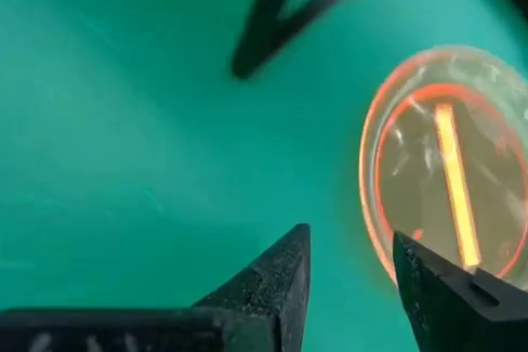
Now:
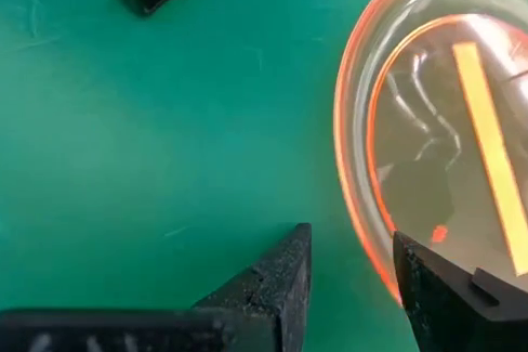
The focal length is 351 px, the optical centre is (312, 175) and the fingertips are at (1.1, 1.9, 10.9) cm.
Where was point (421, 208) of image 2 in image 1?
[405, 214]
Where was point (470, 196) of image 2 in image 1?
[435, 207]
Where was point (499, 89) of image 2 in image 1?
[463, 137]
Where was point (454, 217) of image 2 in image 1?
[425, 222]
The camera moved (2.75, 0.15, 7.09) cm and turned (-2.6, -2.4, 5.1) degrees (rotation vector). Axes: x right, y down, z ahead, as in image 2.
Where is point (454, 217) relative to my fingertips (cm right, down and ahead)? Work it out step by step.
Same point in image 1: (425, 222)
Lens distortion: too large to triangulate
Depth by eye ~ 11.4 cm
Right of the camera = (x - centre x) * depth / focal length = (454 - 312) * 11.4 / 351 = 4.6 cm
Down from the camera = (y - centre y) * depth / focal length = (217 - 175) * 11.4 / 351 = 1.4 cm
Offset = (right, down, depth) - fingertips = (4.6, 1.4, 11.4) - (1.1, 1.9, 10.9) = (3.5, -0.5, 0.5) cm
Between the fingers? maybe
